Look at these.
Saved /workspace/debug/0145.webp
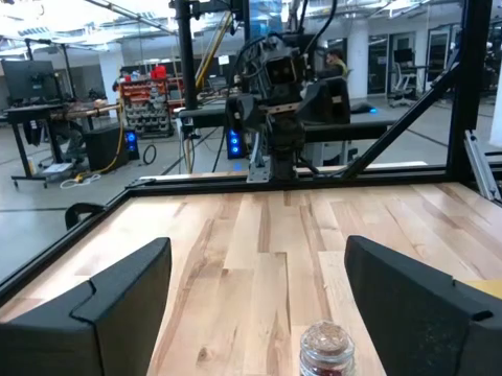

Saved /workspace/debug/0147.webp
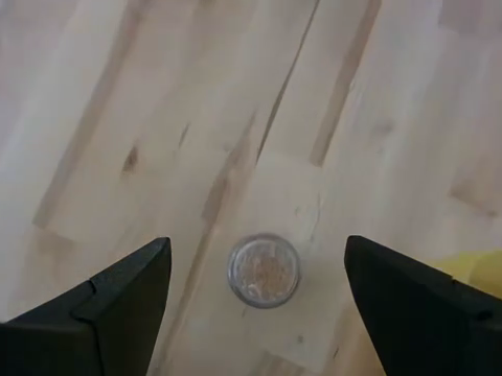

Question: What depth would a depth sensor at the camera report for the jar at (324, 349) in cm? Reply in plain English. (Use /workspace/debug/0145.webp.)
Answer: Roughly 25.2 cm.

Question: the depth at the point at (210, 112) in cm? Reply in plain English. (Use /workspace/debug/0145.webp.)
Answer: Close to 125.4 cm.

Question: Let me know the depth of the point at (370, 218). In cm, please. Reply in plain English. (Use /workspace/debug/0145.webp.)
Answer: 59.5 cm, roughly.

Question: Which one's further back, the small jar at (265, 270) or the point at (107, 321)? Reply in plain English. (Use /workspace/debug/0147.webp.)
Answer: The small jar at (265, 270), it's more distant.

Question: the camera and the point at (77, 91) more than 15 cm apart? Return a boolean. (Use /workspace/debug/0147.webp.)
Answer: true

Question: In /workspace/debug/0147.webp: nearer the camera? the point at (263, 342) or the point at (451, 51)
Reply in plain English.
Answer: The point at (263, 342) is closest.

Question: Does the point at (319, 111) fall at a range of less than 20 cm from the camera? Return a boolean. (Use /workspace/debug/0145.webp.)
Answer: false

